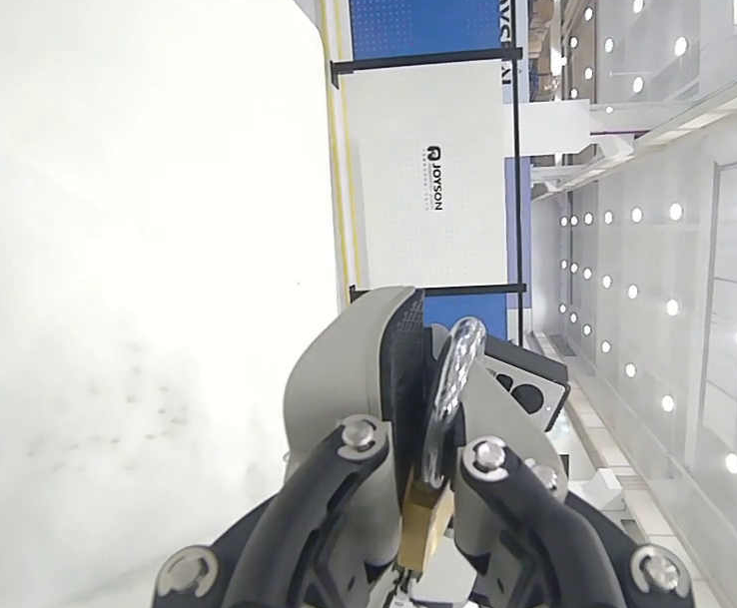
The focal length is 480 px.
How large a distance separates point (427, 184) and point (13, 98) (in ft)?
9.578

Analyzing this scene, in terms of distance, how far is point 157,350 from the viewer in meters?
0.314

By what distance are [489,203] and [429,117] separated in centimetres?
63.7

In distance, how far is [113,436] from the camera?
275 millimetres

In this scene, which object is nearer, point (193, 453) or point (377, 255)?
point (193, 453)

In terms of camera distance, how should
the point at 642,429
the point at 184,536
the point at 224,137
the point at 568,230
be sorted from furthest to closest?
the point at 568,230, the point at 642,429, the point at 224,137, the point at 184,536

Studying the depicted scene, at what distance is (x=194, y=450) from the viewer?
13.84 inches

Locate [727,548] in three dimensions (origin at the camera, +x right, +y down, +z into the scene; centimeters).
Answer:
(384.4, 263.0, 438.0)

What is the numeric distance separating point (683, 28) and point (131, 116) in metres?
6.338

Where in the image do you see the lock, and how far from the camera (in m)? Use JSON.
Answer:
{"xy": [422, 526], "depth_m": 0.113}

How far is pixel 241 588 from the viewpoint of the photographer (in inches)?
2.63

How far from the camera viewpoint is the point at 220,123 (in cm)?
39.5

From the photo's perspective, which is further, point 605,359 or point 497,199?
point 605,359

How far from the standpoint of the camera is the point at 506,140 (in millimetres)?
2892

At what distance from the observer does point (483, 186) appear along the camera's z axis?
2942 mm

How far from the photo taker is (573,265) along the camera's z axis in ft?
22.645

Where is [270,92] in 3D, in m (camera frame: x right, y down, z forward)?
(-0.095, -0.206, 0.493)

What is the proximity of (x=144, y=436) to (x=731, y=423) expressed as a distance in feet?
19.106
